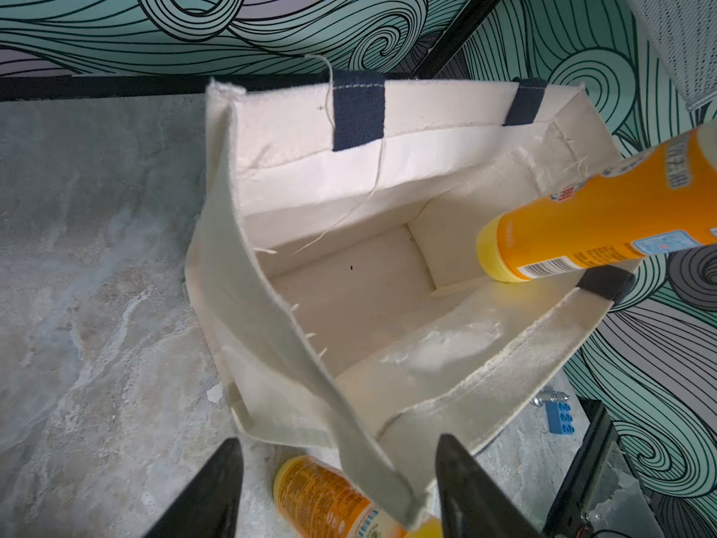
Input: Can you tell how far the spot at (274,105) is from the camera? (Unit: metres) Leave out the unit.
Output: 0.116
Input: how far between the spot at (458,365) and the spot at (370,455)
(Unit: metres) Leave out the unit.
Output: 0.094
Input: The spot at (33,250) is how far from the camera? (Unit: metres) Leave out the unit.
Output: 0.238
